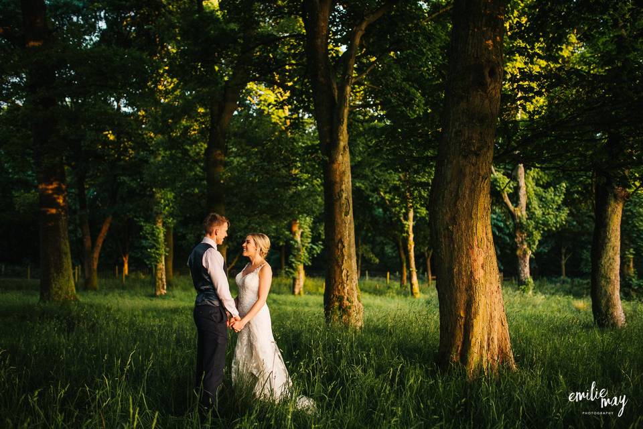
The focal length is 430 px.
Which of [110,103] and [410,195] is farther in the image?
[110,103]

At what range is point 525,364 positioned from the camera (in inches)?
210

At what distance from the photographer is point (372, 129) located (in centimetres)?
1290

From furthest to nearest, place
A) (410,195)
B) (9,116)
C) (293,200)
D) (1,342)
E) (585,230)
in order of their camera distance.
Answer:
(585,230), (293,200), (9,116), (410,195), (1,342)

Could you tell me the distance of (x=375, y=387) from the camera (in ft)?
14.3

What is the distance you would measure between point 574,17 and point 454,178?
14.0 feet

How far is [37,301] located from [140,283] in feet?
41.8

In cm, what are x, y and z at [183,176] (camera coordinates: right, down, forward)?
(-576, -158, 1806)

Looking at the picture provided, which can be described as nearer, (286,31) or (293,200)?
(286,31)

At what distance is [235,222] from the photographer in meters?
19.5

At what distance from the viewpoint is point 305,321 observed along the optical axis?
8.68 m

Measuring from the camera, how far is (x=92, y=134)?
13.7 metres

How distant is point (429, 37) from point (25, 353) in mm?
9996

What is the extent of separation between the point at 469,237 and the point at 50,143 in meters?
12.7

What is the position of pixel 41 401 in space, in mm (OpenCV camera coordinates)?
(-2640, 1763, 4066)

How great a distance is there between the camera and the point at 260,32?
1213cm

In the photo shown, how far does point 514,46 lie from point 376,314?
707cm

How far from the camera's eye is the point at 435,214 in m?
5.13

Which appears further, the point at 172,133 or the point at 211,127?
the point at 172,133

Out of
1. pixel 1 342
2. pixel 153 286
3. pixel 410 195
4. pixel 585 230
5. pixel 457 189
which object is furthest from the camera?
pixel 585 230

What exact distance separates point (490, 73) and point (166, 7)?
15.4 meters

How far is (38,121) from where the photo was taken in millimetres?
12781

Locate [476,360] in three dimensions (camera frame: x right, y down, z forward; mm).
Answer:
(1742, 1644, 4852)
